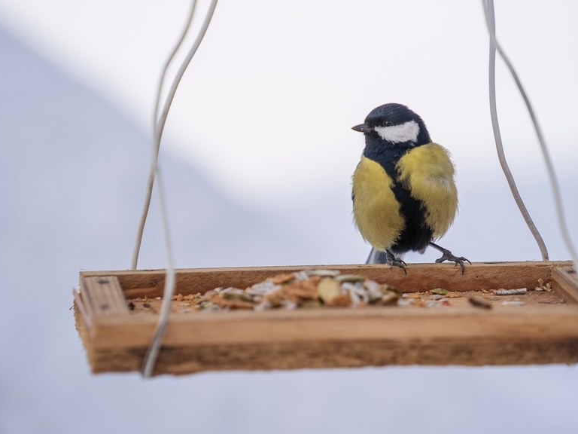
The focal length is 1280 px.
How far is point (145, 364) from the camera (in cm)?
70.7
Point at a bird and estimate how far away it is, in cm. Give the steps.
Position in the image: (403, 187)
Endpoints: (392, 102), (406, 273)
Apparent size = √((406 - 392)² + (273 - 102)²) = 172 px
True size ≈ 13.1 cm
Depth = focal length × true size / apparent size = 1280 × 13.1 / 172 = 97.5 cm
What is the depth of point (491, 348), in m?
0.72
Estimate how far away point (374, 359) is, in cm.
72.4
